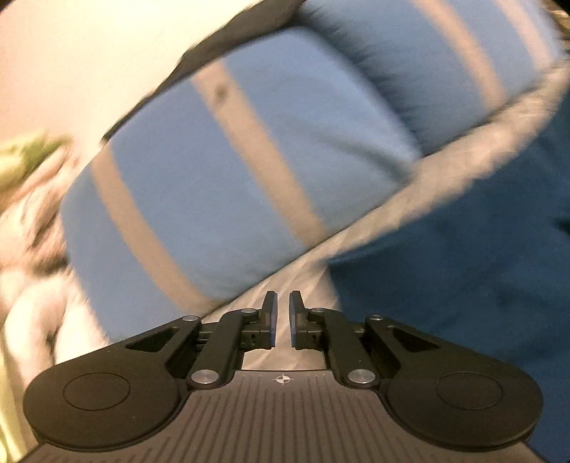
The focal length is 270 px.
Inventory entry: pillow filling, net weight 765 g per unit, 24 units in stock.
Q1. how far away is the spot at (x=419, y=193) from the camera in this shot
Measure in cm. Reply in plain English.
A1. Approximately 30.2 cm.

Q2. Which sits in front relative to the camera, the spot at (x=303, y=270) or the spot at (x=225, y=440)? Reply in plain English.
A2. Going with the spot at (x=225, y=440).

Q3. How far does the spot at (x=301, y=51) lie from the point of view of this shot (cm)? Reply in plain English.
A3. Around 33.0 cm.

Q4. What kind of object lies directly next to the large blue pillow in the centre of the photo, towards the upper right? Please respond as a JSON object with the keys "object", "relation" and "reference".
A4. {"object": "another blue pillow", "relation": "next to", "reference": "large blue pillow in the centre"}

Q5. Tell me the depth offset from the spot at (x=388, y=223) to the spot at (x=81, y=250). Measure in cm. Reply in plain English.
A5. Depth difference is 4.9 cm.

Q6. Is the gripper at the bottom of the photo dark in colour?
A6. Yes, the gripper is dark in colour.

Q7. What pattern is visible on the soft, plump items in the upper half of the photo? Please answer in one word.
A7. Striped

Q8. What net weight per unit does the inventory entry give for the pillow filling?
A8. The entry gives a net weight of 765 g per unit.

